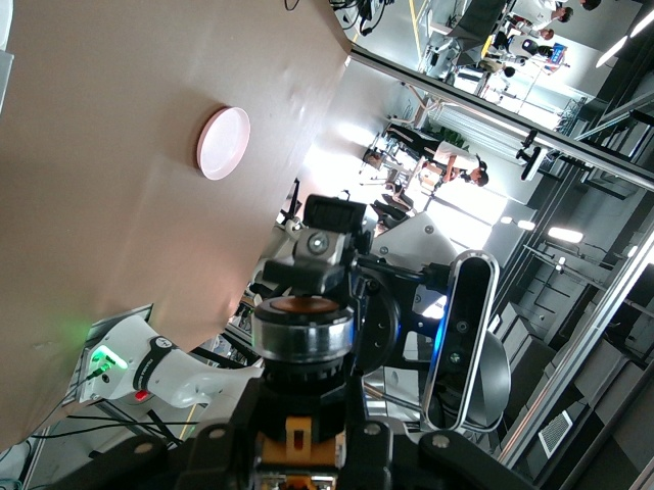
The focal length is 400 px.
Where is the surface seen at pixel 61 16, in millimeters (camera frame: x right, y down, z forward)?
(-341, -295, 499)

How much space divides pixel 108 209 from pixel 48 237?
11.6 centimetres

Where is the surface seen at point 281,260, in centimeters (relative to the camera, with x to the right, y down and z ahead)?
(-2.1, 0.5, 16.7)

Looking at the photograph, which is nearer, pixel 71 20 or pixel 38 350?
pixel 71 20

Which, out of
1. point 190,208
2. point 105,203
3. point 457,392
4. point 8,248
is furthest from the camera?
point 190,208

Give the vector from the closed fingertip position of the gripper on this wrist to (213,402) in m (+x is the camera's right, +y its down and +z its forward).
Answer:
(-0.259, 0.290, 0.741)

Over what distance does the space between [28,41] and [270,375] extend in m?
0.569

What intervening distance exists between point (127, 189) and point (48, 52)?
0.281 m

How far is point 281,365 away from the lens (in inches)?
5.21

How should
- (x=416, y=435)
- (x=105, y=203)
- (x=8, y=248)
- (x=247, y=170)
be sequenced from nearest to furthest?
(x=416, y=435), (x=8, y=248), (x=105, y=203), (x=247, y=170)

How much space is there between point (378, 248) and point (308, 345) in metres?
0.163

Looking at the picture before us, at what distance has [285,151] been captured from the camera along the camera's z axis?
1.321 m

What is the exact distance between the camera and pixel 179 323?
1217mm

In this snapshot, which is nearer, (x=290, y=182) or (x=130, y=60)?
(x=130, y=60)

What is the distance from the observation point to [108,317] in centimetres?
88.8

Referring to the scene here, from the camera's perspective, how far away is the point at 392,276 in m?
0.249

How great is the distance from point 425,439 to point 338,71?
1461mm

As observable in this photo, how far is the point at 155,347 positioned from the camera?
914mm

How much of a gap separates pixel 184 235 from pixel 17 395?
464 mm

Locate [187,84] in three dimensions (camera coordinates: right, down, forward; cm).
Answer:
(-27.4, -31.7, 75.5)

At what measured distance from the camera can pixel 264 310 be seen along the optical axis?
0.138m

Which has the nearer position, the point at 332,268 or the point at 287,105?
the point at 332,268

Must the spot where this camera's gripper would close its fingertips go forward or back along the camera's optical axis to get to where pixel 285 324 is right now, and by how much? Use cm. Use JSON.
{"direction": "back", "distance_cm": 3.5}

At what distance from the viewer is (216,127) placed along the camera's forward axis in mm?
886

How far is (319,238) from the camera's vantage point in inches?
7.17

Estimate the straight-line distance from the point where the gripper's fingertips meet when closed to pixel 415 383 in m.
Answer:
0.107

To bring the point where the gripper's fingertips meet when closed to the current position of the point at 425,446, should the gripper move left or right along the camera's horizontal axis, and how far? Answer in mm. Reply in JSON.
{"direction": "right", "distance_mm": 36}
